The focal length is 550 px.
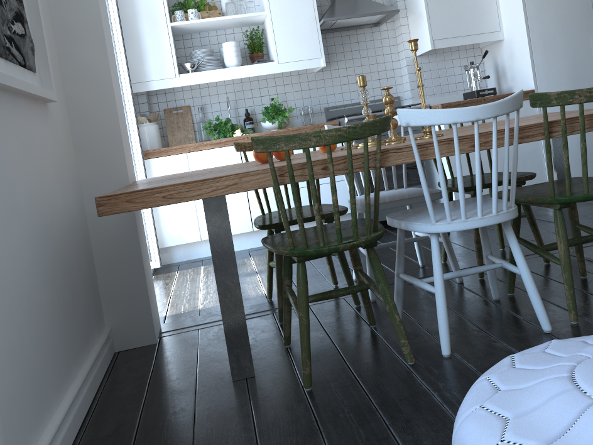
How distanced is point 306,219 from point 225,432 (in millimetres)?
1042

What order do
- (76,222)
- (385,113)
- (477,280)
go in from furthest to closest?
(477,280) > (385,113) > (76,222)

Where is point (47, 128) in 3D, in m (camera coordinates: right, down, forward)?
(-0.91, -0.34, 2.00)

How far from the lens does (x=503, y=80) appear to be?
4.57 m

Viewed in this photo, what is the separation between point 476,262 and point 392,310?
1.22 m

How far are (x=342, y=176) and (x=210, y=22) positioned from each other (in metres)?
1.60

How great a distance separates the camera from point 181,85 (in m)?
4.20

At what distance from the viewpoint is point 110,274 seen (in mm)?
2466

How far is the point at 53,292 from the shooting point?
1826mm

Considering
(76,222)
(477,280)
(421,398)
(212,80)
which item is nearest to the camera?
(421,398)

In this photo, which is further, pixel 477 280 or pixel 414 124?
pixel 477 280

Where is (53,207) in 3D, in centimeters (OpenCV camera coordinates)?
(-85, -5, 195)

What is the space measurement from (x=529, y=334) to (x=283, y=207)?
98cm

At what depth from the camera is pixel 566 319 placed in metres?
2.04

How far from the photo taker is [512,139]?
1900 millimetres

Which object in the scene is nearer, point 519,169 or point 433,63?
point 519,169

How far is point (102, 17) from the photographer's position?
2330mm

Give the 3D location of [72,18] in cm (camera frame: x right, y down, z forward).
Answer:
(-96, -87, 230)

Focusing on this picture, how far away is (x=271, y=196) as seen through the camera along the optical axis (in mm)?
4288

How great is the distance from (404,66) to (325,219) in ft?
8.95

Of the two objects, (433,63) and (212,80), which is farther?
(433,63)

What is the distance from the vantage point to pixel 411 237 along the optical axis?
3.83 meters

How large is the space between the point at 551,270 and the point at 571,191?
0.68 meters
